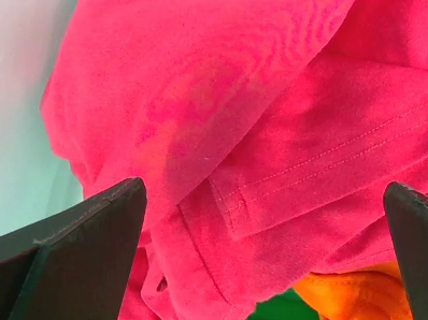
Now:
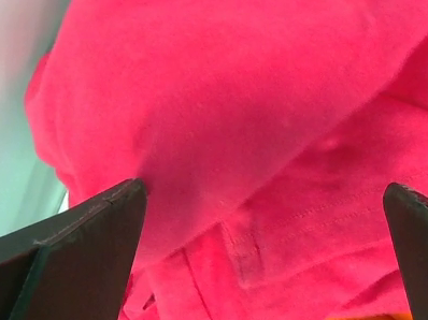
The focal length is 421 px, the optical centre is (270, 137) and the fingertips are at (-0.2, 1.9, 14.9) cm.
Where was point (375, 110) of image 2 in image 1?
[340, 69]
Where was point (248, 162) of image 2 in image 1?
[225, 119]
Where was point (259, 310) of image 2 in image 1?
[253, 261]
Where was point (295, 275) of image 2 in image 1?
[282, 226]
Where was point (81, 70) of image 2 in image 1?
[81, 64]
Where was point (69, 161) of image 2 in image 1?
[78, 145]
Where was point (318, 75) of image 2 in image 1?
[275, 34]
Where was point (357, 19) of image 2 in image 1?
out of view
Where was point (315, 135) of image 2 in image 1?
[280, 88]
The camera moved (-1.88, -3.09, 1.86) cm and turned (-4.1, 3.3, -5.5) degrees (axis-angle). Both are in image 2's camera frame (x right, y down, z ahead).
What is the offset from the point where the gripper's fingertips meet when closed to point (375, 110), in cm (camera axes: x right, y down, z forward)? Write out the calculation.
In image 1: (340, 69)
Lens distortion: small
Corrected for the turn = (340, 69) rotated by (4.1, -3.3, 5.5) degrees = (324, 44)
Disparity in y = 44 - 110 = -66 px
Pixels from centre = 44 - 137 = -93 px
Depth = (focal length · move down - pixels from centre · move ahead) / disparity = (421 · (-3.09) - (-93) · 1.86) / (-66) = (-1300.89 - (-172.98)) / (-66) = -1127.91 / (-66) = 17.1 cm
Right of the camera = (x - centre x) · depth / focal length = (375 - 270) · 17.1 / 421 = 4.3 cm
Down from the camera = (y - centre y) · depth / focal length = (110 - 137) · 17.1 / 421 = -1.1 cm
From the fingertips = (right, down, depth) - fingertips = (4.3, -1.1, 17.1) - (-0.2, 1.9, 14.9) = (4.5, -3.0, 2.2) cm
Would closing now pinch that exact spot? no
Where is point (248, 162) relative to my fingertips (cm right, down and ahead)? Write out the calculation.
In image 1: (225, 119)
Lens distortion: small
Corrected for the turn = (225, 119) rotated by (4.1, -3.3, 5.5) degrees = (203, 83)
Disparity in y = 83 - 162 = -79 px
Pixels from centre = 83 - 137 = -54 px
Depth = (focal length · move down - pixels from centre · move ahead) / disparity = (421 · (-3.09) - (-54) · 1.86) / (-79) = (-1300.89 - (-100.44)) / (-79) = -1200.45 / (-79) = 15.2 cm
Right of the camera = (x - centre x) · depth / focal length = (248 - 270) · 15.2 / 421 = -0.8 cm
Down from the camera = (y - centre y) · depth / focal length = (162 - 137) · 15.2 / 421 = 0.9 cm
From the fingertips = (right, down, depth) - fingertips = (-0.8, 0.9, 15.2) - (-0.2, 1.9, 14.9) = (-0.6, -1.0, 0.3) cm
Would closing now pinch that exact spot? maybe
